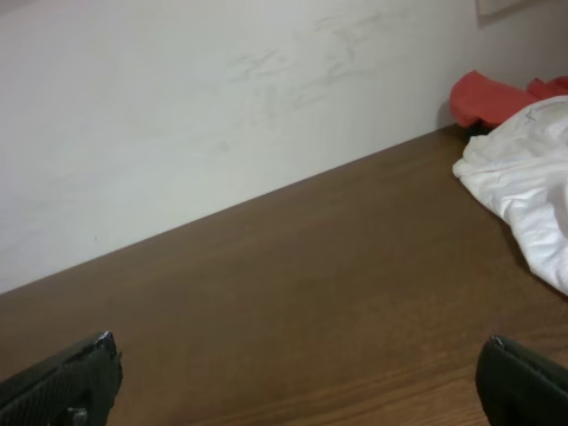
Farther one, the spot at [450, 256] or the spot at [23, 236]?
spot at [23, 236]
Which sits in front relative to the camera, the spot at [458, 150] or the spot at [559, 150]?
spot at [559, 150]
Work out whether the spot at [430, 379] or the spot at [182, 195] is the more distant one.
spot at [182, 195]
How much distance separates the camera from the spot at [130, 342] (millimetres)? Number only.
433
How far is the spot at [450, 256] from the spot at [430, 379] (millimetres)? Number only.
134
